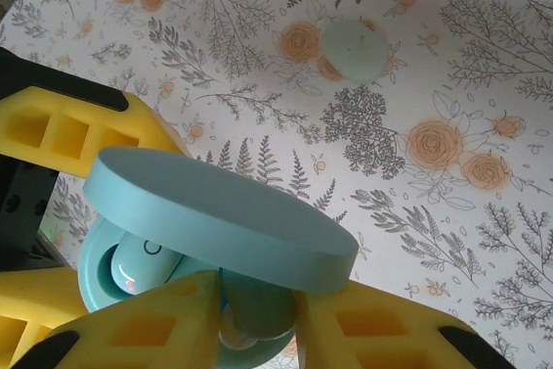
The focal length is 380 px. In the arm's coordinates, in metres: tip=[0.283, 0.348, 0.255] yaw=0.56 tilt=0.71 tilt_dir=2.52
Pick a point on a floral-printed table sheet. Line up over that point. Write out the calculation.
Floral-printed table sheet: pixel (194, 9)
Where the gripper would land: (255, 286)
Gap right in the image: about -0.136 m
Gap up in the image: about 0.235 m
Image right, in the arm's axes = (cos(yaw), sin(yaw)) = (cos(0.56), sin(0.56)) = (0.847, 0.531)
Image up, in the arm's axes = (-sin(yaw), cos(yaw)) = (-0.531, 0.847)
Move = gap right * image right + gap up * image up = -0.136 * (0.847, 0.531) + 0.235 * (-0.531, 0.847) = (-0.240, 0.127) m
New position = tip + move = (0.283, 0.348) + (-0.240, 0.127) = (0.043, 0.475) m
Length of the move = sqrt((-0.240)^2 + 0.127^2) = 0.272 m
Lined up already (within 0.02 m)? 0.272 >= 0.02, so no
